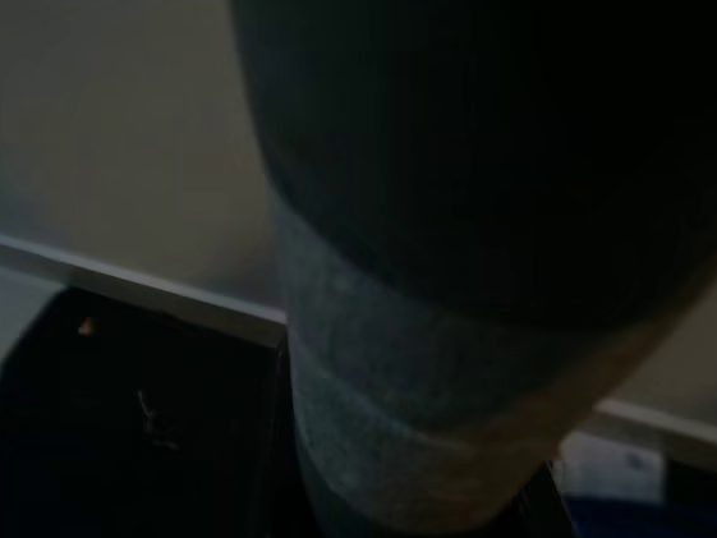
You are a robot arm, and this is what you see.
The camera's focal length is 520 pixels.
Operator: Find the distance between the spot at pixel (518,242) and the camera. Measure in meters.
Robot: 0.046 m.
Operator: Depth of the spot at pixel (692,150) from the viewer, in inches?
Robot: 1.7 in.
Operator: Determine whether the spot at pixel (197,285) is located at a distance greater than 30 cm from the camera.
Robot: Yes.
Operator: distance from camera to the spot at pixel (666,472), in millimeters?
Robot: 658 mm.
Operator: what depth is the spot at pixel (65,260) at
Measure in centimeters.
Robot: 75.8 cm.
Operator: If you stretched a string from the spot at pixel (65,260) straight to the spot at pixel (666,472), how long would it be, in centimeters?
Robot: 86.7 cm.
